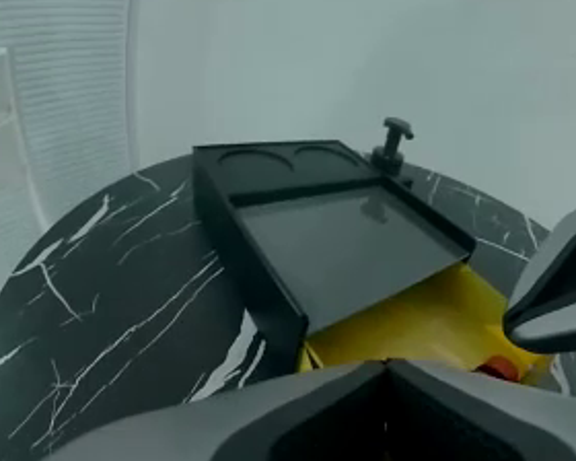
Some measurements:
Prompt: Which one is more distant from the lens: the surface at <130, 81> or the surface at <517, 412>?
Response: The surface at <130, 81>.

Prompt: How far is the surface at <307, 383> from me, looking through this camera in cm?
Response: 9.0 centimetres.

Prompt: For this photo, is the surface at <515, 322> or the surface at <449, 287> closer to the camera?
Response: The surface at <515, 322>.

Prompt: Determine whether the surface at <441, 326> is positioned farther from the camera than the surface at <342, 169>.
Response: No.

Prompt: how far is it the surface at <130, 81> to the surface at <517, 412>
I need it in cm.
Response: 120.5 centimetres.

